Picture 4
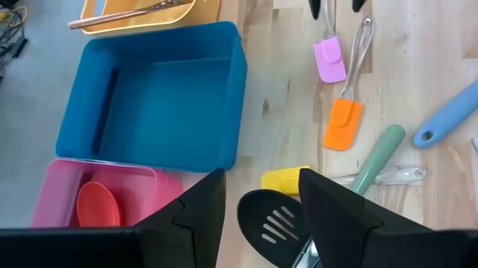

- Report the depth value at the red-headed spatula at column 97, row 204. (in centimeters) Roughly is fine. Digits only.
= 35
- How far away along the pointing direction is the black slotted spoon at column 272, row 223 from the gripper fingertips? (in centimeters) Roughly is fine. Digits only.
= 12
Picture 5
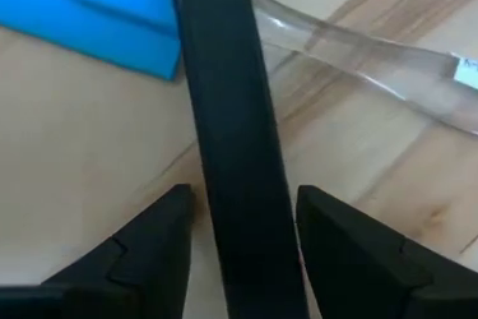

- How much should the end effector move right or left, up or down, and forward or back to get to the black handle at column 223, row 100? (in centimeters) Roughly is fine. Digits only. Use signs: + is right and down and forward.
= [-1, -3, -1]
